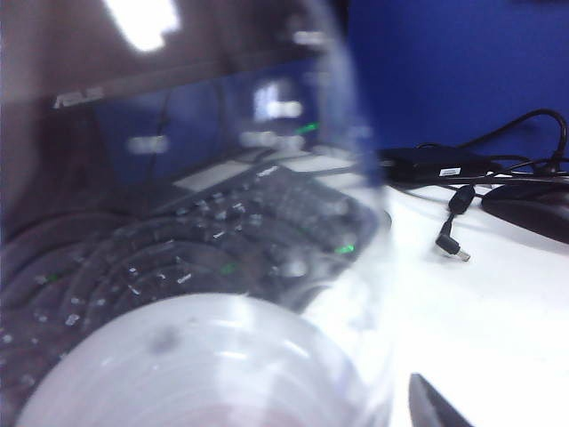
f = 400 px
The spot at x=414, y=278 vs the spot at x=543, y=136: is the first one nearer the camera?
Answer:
Yes.
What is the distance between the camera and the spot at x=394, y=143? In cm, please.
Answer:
65.0
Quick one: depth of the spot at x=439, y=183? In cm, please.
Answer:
42.6
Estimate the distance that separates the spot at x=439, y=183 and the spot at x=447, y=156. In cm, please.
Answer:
5.3
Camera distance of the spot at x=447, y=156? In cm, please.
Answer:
46.1
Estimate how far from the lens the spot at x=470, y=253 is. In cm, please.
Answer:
32.2
